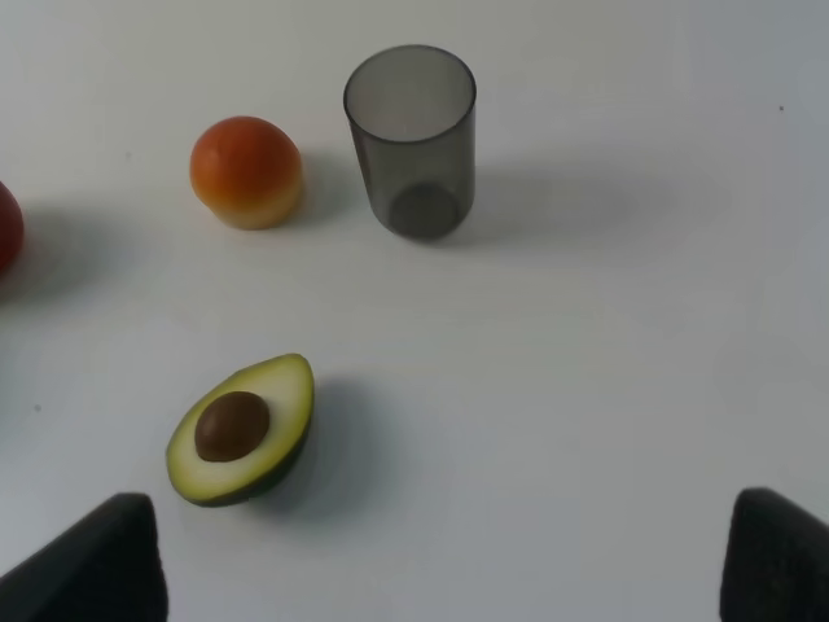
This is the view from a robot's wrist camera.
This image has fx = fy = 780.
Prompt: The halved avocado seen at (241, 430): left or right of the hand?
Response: left

